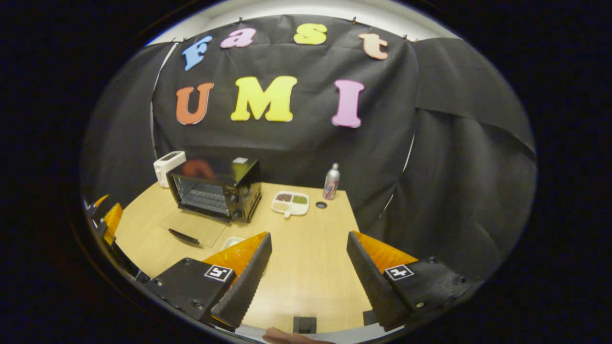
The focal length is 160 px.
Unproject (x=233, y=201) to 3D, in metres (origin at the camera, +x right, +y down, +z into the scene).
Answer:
(-0.238, 0.098, 0.450)

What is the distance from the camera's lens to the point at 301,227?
569 mm

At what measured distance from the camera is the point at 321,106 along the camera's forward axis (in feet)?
2.436

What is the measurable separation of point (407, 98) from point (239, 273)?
3.556 feet

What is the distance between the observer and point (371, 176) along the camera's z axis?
3.024 ft

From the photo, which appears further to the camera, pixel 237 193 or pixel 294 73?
pixel 294 73

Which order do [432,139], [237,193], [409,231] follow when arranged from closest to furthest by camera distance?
[237,193]
[432,139]
[409,231]

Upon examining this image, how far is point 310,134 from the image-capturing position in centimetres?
81.0

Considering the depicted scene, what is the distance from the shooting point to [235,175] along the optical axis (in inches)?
19.66

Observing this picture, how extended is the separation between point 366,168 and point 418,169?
1.097 feet

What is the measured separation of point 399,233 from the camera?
817mm

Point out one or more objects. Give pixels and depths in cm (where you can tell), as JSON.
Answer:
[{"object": "small white dish", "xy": [232, 242]}, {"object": "metal bottle", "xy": [331, 182], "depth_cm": 75.1}, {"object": "oven", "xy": [215, 188]}]

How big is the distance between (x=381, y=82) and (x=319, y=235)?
37.44 inches

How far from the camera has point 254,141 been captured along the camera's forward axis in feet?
2.639

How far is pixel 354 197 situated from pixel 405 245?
1.753 ft

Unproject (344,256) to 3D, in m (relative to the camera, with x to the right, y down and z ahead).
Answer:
(0.130, 0.311, 0.442)

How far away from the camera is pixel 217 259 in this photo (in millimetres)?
83

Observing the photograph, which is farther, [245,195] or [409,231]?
[409,231]
